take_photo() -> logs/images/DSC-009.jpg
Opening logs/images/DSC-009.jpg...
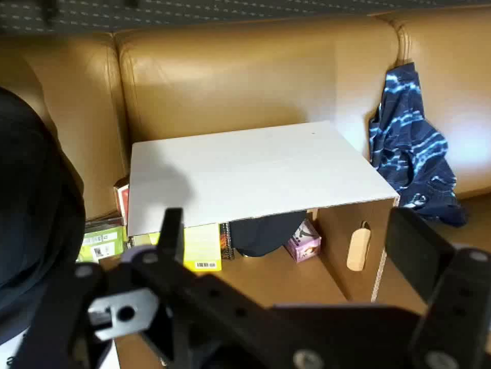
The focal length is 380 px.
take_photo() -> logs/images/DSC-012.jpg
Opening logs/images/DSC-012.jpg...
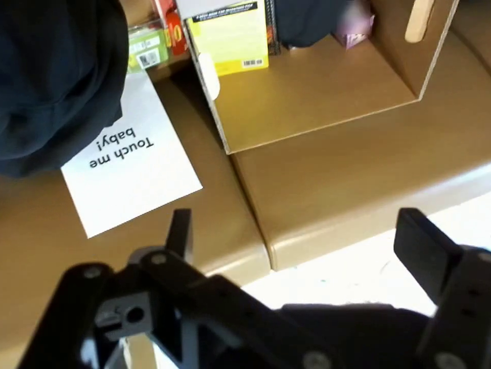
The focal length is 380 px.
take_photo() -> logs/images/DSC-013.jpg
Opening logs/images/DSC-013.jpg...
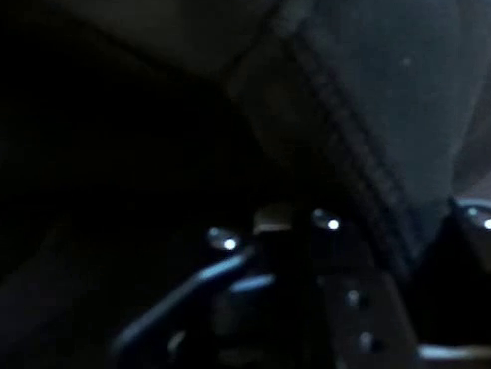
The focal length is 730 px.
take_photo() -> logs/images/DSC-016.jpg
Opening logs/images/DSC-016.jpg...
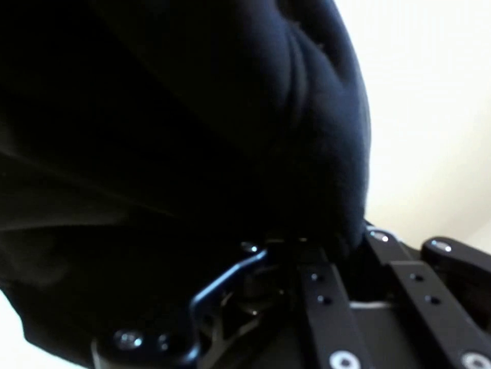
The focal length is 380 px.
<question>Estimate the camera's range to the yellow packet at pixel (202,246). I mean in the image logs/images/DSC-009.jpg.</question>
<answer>75.7 centimeters</answer>
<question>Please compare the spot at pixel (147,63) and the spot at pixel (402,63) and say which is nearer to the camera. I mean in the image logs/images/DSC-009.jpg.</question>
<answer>the spot at pixel (147,63)</answer>
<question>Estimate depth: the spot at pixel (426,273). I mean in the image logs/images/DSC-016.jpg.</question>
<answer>9.9 centimeters</answer>
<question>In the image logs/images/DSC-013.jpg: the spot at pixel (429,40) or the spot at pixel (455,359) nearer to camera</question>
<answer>the spot at pixel (455,359)</answer>
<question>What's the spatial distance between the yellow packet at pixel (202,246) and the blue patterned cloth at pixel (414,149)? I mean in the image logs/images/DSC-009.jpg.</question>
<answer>54.7 centimeters</answer>
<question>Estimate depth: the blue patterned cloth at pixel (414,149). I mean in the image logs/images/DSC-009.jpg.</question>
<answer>91.2 centimeters</answer>
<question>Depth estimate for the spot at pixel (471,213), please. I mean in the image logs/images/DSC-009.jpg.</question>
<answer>106.5 centimeters</answer>
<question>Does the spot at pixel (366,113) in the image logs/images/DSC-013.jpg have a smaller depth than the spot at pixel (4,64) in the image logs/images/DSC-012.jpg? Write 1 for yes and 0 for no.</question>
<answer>1</answer>
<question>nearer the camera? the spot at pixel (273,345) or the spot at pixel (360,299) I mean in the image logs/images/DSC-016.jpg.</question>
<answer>the spot at pixel (273,345)</answer>
